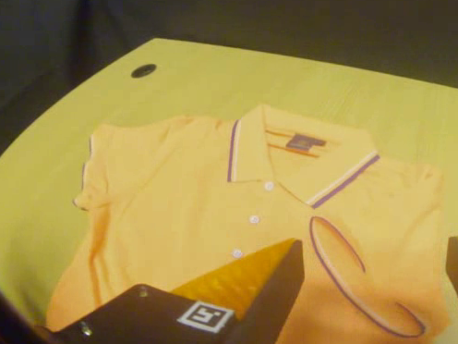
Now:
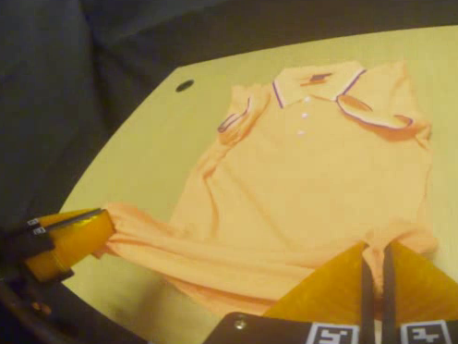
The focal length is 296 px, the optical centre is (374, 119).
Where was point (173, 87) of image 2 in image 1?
[131, 68]
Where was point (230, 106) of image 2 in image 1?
[164, 145]
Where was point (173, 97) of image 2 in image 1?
[125, 82]
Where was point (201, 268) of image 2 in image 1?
out of view
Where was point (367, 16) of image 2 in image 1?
[411, 50]
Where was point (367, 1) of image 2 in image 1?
[419, 30]
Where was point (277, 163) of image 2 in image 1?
hidden
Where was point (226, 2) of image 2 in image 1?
out of view
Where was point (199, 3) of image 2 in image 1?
out of view
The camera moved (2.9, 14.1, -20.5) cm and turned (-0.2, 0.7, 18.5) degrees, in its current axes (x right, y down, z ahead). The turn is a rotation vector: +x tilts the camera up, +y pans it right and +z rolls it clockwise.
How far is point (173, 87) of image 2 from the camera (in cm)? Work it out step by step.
In image 1: (131, 68)
Lens distortion: too large to triangulate
Depth by eye ~ 63.0 cm
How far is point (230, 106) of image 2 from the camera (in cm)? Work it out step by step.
In image 1: (164, 145)
Lens distortion: too large to triangulate
Depth by eye ~ 49.4 cm
